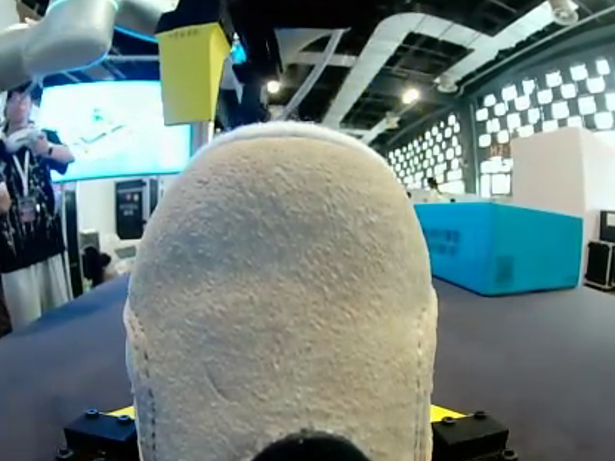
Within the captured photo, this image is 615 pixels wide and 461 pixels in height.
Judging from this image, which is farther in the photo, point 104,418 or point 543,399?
point 543,399

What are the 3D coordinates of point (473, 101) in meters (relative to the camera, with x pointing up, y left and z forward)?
(3.124, -3.800, 6.021)

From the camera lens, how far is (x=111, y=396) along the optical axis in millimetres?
151

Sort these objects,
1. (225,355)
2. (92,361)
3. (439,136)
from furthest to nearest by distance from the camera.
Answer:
(439,136)
(92,361)
(225,355)

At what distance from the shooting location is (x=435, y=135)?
273.89 inches

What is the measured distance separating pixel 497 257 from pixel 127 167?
6.244 ft

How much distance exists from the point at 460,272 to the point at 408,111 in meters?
7.799

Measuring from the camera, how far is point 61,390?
0.145m

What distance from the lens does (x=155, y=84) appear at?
1686 mm

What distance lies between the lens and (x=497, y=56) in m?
4.622

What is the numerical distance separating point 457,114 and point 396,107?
5.017ft

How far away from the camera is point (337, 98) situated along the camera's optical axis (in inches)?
283.81

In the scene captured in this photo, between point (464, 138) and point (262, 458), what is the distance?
763.5 cm

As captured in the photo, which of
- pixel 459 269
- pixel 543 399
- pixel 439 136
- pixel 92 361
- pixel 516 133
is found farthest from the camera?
pixel 439 136

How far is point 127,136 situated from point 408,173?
6.904 meters

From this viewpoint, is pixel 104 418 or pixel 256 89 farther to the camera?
pixel 256 89

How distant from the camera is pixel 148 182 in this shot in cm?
425.4

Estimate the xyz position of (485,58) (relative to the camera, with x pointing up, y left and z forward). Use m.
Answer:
(3.440, -3.375, 4.575)

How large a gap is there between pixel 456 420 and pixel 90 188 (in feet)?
14.332

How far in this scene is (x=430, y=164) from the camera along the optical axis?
277.54 inches

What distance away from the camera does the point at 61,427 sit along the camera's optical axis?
0.108 meters

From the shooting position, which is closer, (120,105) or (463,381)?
(463,381)

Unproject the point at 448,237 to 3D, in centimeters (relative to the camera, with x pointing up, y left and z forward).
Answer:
(-0.4, -25.2, 51.7)
